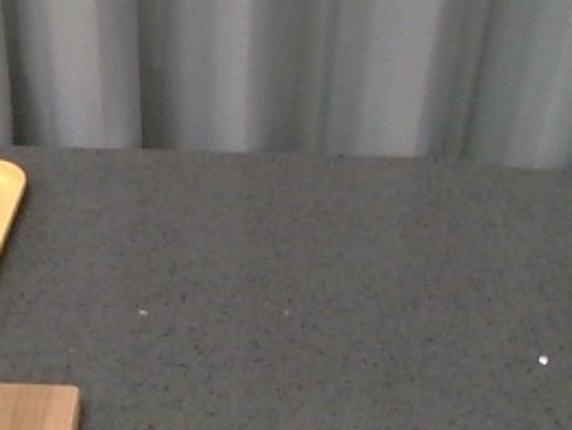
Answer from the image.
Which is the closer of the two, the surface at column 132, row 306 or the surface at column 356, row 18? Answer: the surface at column 132, row 306
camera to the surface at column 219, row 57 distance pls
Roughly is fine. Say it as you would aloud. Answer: twenty-eight inches
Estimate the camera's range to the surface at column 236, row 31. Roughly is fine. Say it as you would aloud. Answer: twenty-seven inches
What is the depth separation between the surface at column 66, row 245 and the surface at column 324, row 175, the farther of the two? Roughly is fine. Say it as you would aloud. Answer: four inches
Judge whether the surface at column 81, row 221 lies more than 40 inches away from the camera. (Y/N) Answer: N
